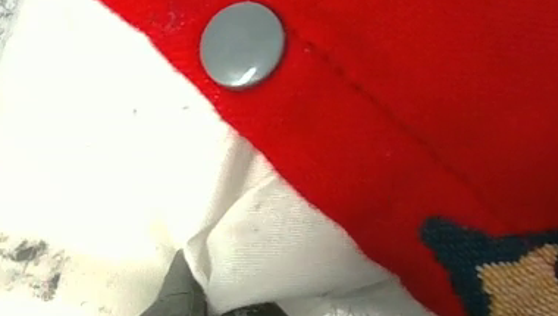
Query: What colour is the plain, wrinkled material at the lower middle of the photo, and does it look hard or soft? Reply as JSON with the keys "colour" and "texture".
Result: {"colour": "white", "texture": "soft"}
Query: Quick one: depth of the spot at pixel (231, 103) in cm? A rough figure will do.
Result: I'd estimate 11 cm.
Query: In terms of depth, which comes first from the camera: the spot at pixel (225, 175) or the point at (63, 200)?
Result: The spot at pixel (225, 175) is nearer the lens.
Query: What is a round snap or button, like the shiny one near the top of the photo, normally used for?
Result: It is normally used to fasten pieces of fabric together.
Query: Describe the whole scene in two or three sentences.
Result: A close-up view shows red fabric with a stitched seam and a round, shiny grey button or snap, with part of a dark blue and tan design in the lower right corner. Wrinkled white fabric lies next to it, and the left side of the picture is very bright. Dark tips, probably the gripper's, poke in at the bottom edge by the white cloth.
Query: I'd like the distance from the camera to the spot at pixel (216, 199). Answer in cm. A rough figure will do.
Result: It's roughly 11 cm from the lens.
